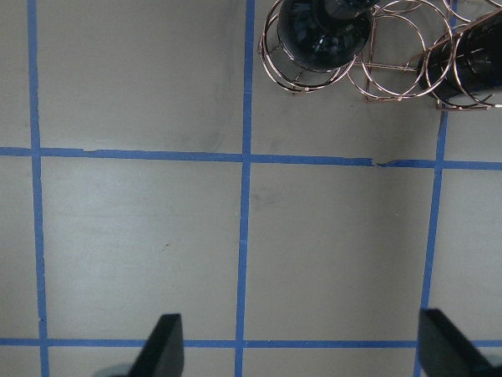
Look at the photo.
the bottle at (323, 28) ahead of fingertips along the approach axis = 0.126m
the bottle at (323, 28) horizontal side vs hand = right
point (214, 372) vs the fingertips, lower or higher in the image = lower
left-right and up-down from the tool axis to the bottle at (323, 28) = 0.026m right; 0.152m up
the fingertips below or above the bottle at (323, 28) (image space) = below
